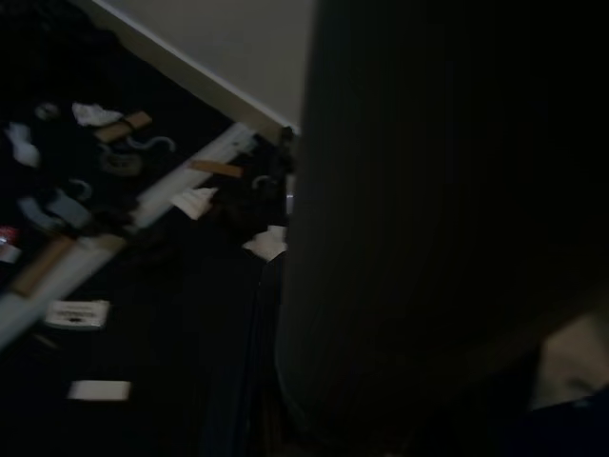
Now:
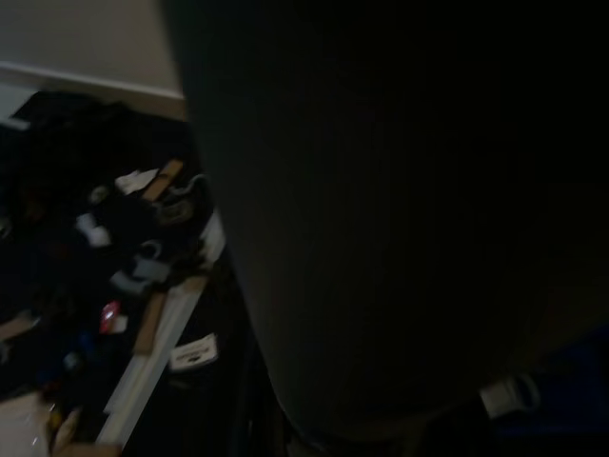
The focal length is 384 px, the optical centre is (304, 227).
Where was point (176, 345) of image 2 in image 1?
[63, 298]
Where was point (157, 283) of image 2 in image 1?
[70, 226]
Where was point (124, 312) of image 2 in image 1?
[17, 244]
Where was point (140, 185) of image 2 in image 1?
[97, 121]
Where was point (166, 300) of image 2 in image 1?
[72, 247]
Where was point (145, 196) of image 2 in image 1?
[97, 134]
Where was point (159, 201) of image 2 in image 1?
[110, 145]
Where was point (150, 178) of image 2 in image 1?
[111, 119]
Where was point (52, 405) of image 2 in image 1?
out of view
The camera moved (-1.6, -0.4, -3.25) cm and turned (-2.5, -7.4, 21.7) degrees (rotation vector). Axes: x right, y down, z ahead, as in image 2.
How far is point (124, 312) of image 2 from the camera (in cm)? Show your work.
In image 1: (17, 244)
Lens distortion: small
With the camera's turn undone = (17, 244) rotated by (2.5, 7.4, -21.7) degrees = (109, 314)
Disparity in x = 109 − 124 = -15 px
Pixels from centre = 109 − 304 = -195 px
Depth = (focal length × move right − pixels from centre × move ahead) / disparity = (384 × (-1.6) − (-195) × (-3.25)) / (-15) = (-614.4 − 633.75) / (-15) = -1248.15 / (-15) = 83.2 cm
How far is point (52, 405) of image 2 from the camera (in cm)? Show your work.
In image 1: out of view, so can't triangulate
Depth ≈ 73.4 cm
